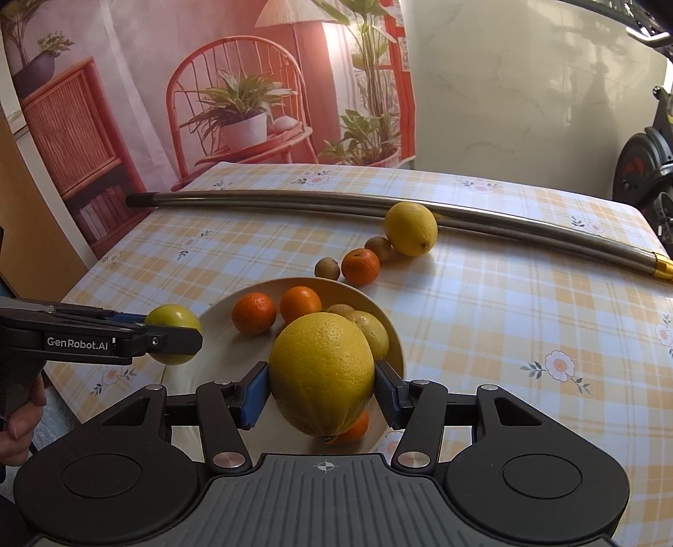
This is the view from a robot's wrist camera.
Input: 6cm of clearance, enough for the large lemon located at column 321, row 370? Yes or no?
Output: Yes
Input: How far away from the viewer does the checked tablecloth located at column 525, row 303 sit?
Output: 25.7cm
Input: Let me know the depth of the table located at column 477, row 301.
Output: 27.1cm
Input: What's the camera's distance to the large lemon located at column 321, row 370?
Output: 11.3cm
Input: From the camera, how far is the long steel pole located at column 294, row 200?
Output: 42.6cm
